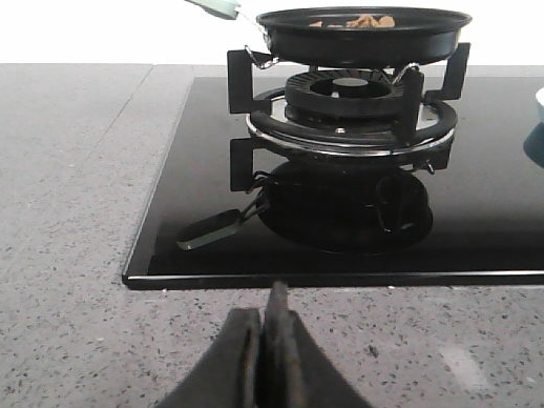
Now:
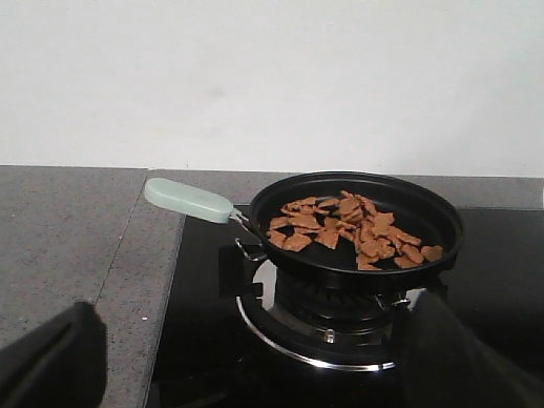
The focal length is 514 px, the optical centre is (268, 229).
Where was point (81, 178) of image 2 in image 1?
[87, 67]
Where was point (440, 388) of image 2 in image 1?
on the gripper
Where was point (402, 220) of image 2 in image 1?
hidden
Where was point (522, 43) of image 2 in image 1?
out of view
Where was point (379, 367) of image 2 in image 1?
[389, 152]
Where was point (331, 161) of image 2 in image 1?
hidden
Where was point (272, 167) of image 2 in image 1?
hidden
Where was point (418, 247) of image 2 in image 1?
hidden
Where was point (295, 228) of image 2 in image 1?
hidden
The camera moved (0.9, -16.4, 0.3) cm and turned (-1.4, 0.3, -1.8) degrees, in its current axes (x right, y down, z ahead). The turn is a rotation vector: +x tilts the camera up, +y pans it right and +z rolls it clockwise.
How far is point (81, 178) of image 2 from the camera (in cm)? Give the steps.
Match in image 1: (87, 67)
Lens distortion: small
Corrected for the turn = (87, 67) rotated by (1.4, -0.3, 1.8) degrees = (88, 47)
Parallax in y = 47 - 178 = -131 px
Pixels from centre = 47 - 229 = -182 px
Depth = (focal length * move down - pixels from centre * move ahead) / parallax = (514 * (-16.4) - (-182) * 0.3) / (-131) = (-8429.6 - (-54.6)) / (-131) = -8375 / (-131) = 63.9 cm
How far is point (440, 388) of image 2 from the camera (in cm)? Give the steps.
Match in image 1: it moves with the camera, so can't triangulate
Depth by eye ~ 9.8 cm
